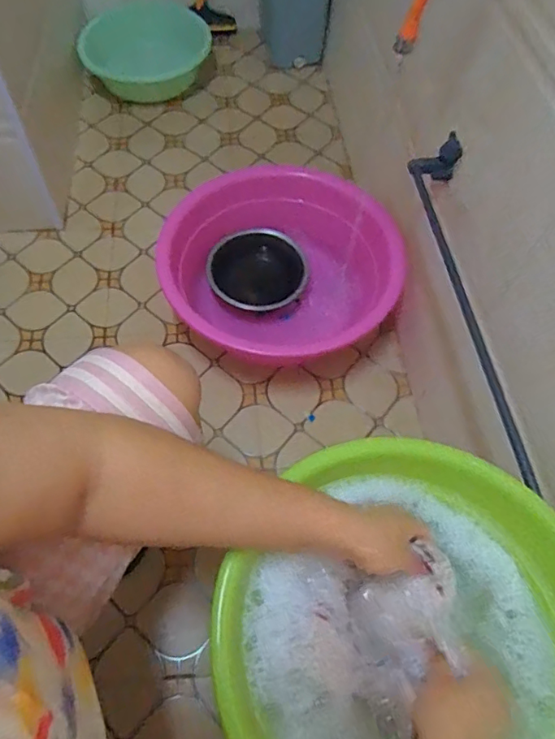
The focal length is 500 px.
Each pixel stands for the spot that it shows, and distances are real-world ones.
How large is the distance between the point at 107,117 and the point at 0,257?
1.646 feet

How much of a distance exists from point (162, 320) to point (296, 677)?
0.727 metres

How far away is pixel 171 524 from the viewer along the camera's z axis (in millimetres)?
390

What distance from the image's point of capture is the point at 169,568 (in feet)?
2.623

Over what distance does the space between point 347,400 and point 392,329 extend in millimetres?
191

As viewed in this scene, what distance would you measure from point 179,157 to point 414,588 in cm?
109.2

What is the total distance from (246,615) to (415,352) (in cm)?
67.3

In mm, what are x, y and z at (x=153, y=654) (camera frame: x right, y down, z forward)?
(-184, 417, 742)

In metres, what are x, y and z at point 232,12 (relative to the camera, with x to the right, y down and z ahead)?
(-0.131, -1.025, 1.385)

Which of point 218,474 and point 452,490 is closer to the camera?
point 218,474

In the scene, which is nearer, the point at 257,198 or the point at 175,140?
the point at 257,198

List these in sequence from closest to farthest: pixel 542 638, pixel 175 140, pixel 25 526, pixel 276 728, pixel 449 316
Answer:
1. pixel 25 526
2. pixel 276 728
3. pixel 542 638
4. pixel 449 316
5. pixel 175 140

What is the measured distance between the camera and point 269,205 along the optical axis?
1.034 m

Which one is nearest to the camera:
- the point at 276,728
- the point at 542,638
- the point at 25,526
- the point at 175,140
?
the point at 25,526

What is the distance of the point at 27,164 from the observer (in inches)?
37.29

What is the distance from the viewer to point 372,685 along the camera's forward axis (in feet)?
1.520

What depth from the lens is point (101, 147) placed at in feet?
3.933

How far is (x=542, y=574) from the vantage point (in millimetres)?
511

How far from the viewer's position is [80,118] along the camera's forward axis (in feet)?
4.090

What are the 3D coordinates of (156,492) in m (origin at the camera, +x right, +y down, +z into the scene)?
(-0.093, 0.092, 0.376)

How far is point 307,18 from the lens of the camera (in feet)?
4.074

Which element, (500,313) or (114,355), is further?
(500,313)

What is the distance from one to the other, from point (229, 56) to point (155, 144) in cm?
38.7
